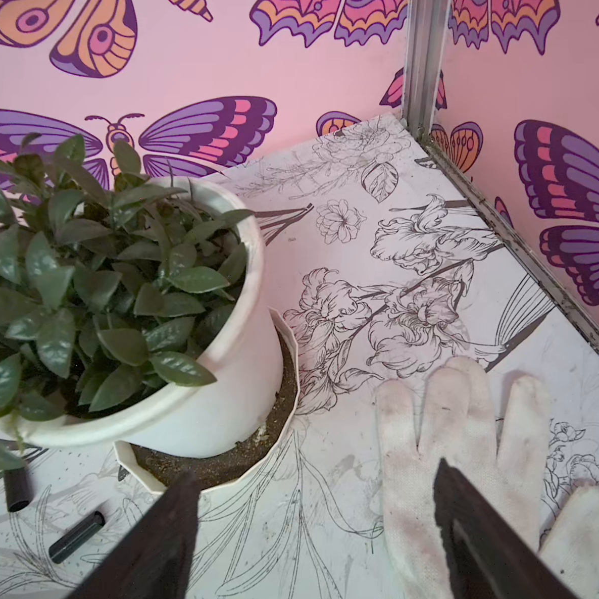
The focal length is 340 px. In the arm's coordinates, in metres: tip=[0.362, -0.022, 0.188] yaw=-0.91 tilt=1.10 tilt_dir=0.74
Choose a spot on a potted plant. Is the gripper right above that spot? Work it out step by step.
Potted plant: at (101, 297)
Spot straight below the gripper: (354, 529)
Gap right in the image ≈ -0.091 m
Gap up in the image ≈ 0.071 m
Image right, in the arm's axes = (cos(yaw), sin(yaw)) = (cos(-0.91), sin(-0.91)) = (0.614, -0.790)
Image up, in the arm's axes = (-sin(yaw), cos(yaw)) = (0.790, 0.614)
Move = gap right × image right + gap up × image up = -0.091 × (0.614, -0.790) + 0.071 × (0.790, 0.614) = (0.000, 0.115) m
Target = tip + move = (0.362, -0.022) + (0.000, 0.115) = (0.362, 0.093) m
Length of the move = √(0.000² + 0.115²) = 0.115 m
Lined up (within 0.02 m)? 0.115 ≥ 0.02, so no
